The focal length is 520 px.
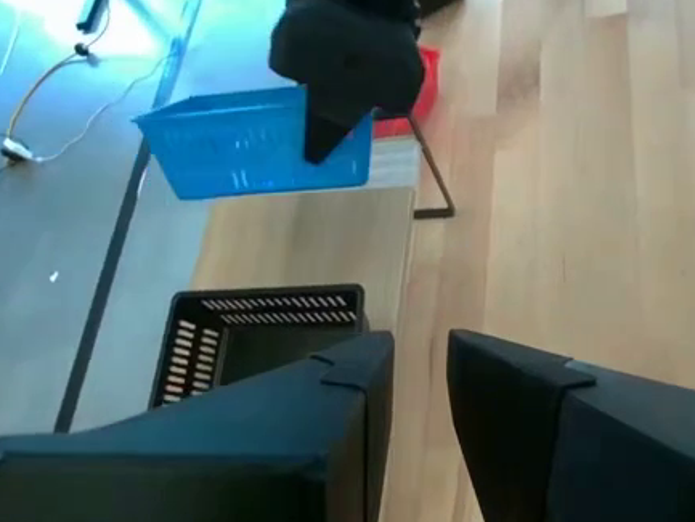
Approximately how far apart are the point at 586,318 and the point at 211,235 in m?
0.359

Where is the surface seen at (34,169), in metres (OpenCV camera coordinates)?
(-1.246, -0.365, 2.130)

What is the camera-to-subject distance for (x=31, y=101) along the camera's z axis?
2.291 metres

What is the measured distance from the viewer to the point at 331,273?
423 millimetres

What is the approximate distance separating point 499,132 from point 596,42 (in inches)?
6.09

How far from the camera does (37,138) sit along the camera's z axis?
2172mm

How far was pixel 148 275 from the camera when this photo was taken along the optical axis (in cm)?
169.3

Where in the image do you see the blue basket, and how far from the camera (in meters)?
(265, 143), 0.339 meters

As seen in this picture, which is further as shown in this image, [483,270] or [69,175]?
[69,175]

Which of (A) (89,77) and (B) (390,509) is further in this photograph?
(A) (89,77)

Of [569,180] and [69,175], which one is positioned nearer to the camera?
[569,180]

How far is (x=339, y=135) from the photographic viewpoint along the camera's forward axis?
1.038ft

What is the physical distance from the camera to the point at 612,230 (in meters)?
0.495

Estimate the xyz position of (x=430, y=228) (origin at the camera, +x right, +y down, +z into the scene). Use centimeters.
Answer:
(9.4, -3.5, 57.5)

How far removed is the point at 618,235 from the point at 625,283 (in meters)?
0.050

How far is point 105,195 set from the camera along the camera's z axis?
6.281 ft

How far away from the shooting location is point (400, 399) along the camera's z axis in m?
0.507

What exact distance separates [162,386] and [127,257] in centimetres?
149.3
